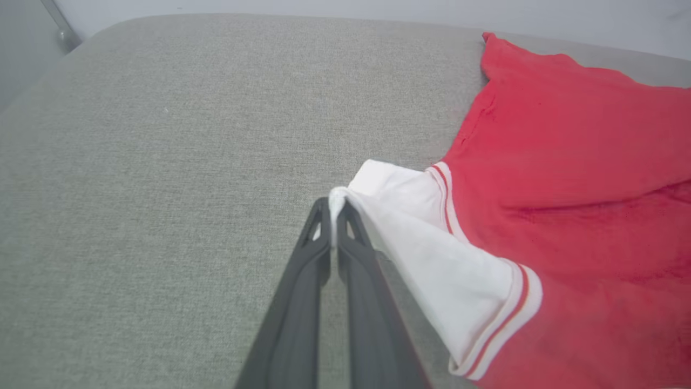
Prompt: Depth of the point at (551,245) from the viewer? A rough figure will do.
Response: 17 centimeters

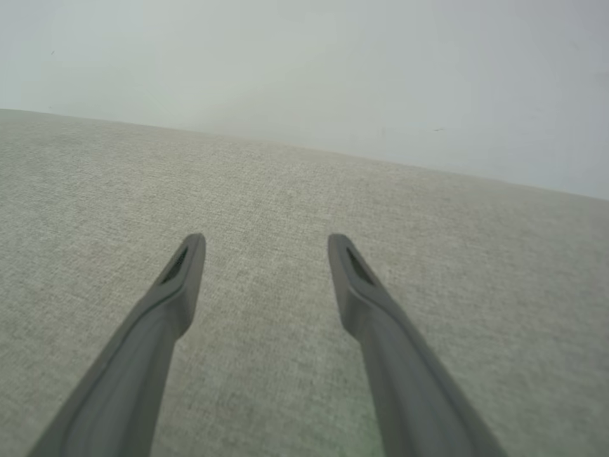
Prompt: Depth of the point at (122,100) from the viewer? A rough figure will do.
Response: 54 centimeters

